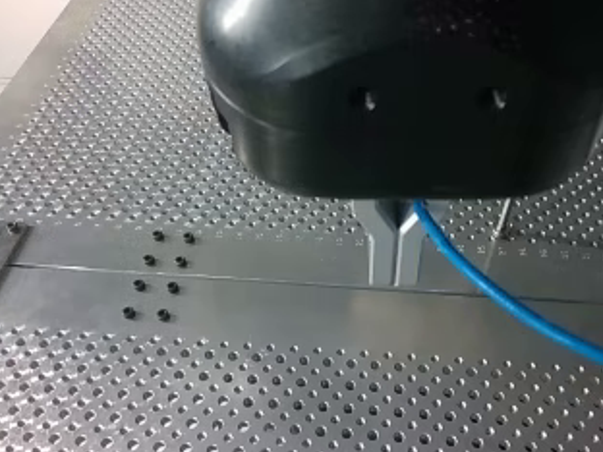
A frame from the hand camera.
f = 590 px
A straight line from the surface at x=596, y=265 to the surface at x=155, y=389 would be 16.3 inches long.
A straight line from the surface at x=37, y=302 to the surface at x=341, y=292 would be 10.7 inches long.
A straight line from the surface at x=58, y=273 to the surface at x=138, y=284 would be 3.0 inches long.
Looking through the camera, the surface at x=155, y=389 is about 18.9 inches away.
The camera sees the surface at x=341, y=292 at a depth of 21.1 inches.
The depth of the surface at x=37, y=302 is 21.5 inches.
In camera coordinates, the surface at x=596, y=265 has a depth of 21.4 inches.
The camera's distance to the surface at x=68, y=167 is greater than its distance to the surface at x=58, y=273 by 3.9 inches.
